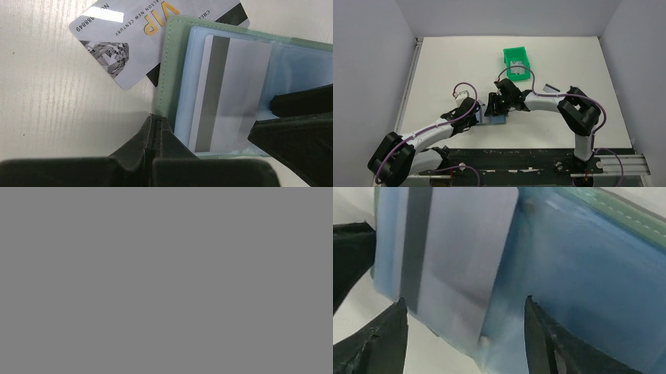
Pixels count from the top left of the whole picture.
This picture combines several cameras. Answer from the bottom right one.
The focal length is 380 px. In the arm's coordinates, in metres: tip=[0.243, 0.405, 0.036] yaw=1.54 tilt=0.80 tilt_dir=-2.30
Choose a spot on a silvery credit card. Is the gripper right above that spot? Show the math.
Silvery credit card: at (459, 245)
Going straight down, the gripper lands at: (488, 296)
Gap right in the picture ≈ -0.014 m
Gap up in the picture ≈ 0.021 m
Picture right, in the arm's axes = (cos(yaw), sin(yaw)) = (cos(1.54), sin(1.54)) = (0.031, 1.000)
Picture up, in the arm's axes = (-sin(yaw), cos(yaw)) = (-1.000, 0.031)
Move = gap right × picture right + gap up × picture up = -0.014 × (0.031, 1.000) + 0.021 × (-1.000, 0.031) = (-0.021, -0.013) m
Goal = tip + move = (0.243, 0.405) + (-0.021, -0.013) = (0.222, 0.392) m
Distance to move = √((-0.021)² + (-0.013)²) = 0.025 m
Lined up (within 0.02 m)? 0.025 ≥ 0.02, so no
